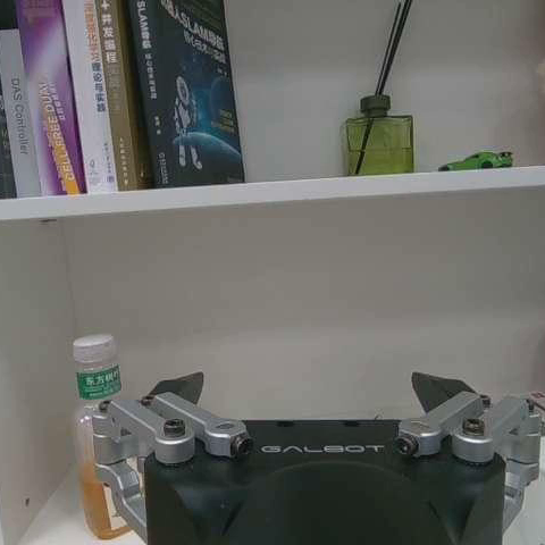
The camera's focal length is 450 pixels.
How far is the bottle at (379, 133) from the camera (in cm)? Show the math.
Physical span ≈ 9.2 cm
Opposite edges: (345, 135), (413, 133)
Apparent span = sqrt((413 - 345)^2 + (135 - 133)^2) = 68 px
Distance = focal length * physical span / apparent span = 450 * 9.2 / 68 = 60.9 cm
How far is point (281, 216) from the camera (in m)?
0.645
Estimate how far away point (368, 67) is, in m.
0.620
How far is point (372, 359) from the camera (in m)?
0.686
